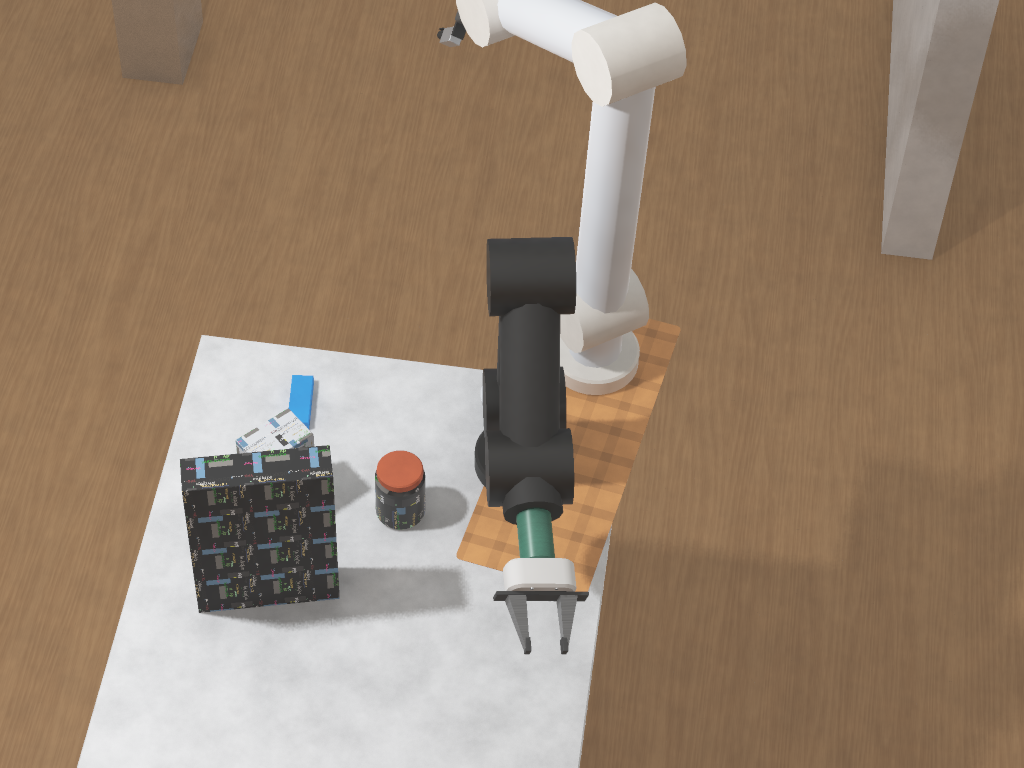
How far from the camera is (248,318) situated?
4811 millimetres

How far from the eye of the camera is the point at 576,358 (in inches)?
139.75

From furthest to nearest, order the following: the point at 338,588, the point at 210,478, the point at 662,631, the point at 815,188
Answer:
the point at 815,188 → the point at 662,631 → the point at 338,588 → the point at 210,478

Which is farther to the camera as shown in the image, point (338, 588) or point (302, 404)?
point (302, 404)

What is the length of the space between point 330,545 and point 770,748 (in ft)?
4.32

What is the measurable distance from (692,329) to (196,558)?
187.1 centimetres

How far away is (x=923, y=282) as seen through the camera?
16.173 ft

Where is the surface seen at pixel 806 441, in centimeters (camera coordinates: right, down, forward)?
(59.7, 11.6, 465.2)

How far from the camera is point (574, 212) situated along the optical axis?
5.03 metres

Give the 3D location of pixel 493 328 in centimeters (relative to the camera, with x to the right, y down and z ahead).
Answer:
(-3.9, -11.6, 481.4)

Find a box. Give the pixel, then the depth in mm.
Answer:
(261, 527), 3147 mm

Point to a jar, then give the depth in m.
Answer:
(400, 490), 3.312 m

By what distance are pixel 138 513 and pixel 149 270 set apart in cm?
63.4

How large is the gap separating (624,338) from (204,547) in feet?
2.59

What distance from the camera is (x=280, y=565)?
3.22 m

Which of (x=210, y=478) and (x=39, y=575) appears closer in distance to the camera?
(x=210, y=478)

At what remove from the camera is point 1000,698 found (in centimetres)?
428.7

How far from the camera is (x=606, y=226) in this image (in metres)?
3.29

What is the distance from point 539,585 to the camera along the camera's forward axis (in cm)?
305.8
